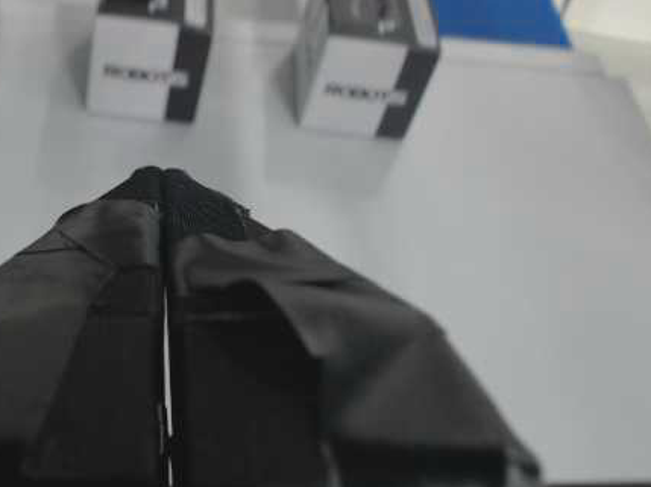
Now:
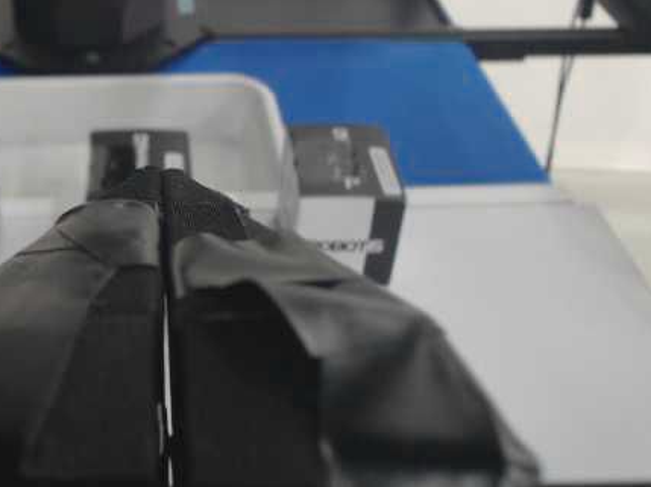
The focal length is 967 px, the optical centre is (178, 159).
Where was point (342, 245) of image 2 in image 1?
[363, 92]
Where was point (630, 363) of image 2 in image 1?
[640, 250]
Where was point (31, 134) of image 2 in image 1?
out of view
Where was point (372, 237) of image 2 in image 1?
[396, 88]
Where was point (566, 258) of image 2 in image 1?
[589, 133]
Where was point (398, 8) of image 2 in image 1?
out of view
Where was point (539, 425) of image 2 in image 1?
[540, 303]
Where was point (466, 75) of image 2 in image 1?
out of view
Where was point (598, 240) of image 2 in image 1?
[624, 118]
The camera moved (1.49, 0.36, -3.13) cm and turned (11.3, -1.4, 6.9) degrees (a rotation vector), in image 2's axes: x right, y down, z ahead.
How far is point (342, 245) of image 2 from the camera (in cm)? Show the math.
Match in image 1: (363, 92)
Lens distortion: small
Corrected for the turn = (363, 92) rotated by (-11.3, 1.4, -6.9) degrees = (390, 260)
Disparity in x = 390 - 342 = 48 px
Pixels from centre = 390 - 178 = 212 px
Depth = (focal length · move right - pixels from centre · move ahead) / disparity = (967 · 1.49 - 212 · (-3.13)) / 48 = (1440.83 - (-663.56)) / 48 = 2104.39 / 48 = 43.8 cm
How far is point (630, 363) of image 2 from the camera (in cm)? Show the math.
Match in image 1: (640, 250)
Lens distortion: small
Corrected for the turn = (640, 250) rotated by (-11.3, 1.4, -6.9) degrees = (705, 389)
Disparity in x = 705 - 630 = 75 px
Pixels from centre = 705 - 178 = 527 px
Depth = (focal length · move right - pixels from centre · move ahead) / disparity = (967 · 1.49 - 527 · (-3.13)) / 75 = (1440.83 - (-1649.51)) / 75 = 3090.34 / 75 = 41.2 cm
